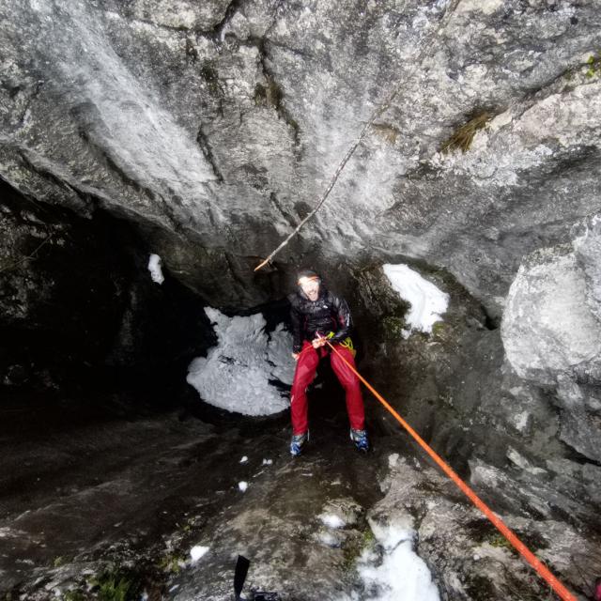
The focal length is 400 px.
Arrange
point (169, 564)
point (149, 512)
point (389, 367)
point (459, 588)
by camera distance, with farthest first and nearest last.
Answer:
1. point (389, 367)
2. point (149, 512)
3. point (169, 564)
4. point (459, 588)

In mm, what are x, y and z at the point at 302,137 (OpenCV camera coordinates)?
(31, -2176, 5312)

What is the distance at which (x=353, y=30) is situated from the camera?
388 cm

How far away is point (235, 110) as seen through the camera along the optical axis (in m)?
5.13

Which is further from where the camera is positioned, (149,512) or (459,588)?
(149,512)

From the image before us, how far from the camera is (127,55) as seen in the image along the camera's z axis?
4516 mm

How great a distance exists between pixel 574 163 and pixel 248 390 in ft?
27.2

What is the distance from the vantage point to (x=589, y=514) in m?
3.99

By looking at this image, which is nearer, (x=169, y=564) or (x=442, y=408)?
(x=169, y=564)

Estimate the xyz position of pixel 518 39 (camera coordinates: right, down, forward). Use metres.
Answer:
(1.88, -2.24, 3.42)

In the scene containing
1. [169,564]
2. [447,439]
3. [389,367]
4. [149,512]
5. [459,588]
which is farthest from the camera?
[389,367]

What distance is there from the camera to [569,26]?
321 centimetres

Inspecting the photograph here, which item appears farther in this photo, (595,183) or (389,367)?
(389,367)

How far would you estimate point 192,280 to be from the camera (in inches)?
382

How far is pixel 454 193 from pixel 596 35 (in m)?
1.85

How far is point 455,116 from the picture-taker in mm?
4129

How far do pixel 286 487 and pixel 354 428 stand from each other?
1.54 m

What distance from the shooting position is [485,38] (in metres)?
3.49

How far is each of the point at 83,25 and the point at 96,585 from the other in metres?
5.70

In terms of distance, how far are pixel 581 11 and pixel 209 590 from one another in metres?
5.67

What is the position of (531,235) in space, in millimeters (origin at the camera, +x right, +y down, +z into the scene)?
(2634, -746, 4543)

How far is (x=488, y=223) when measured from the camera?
4.79 meters

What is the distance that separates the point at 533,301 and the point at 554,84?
2.15 meters
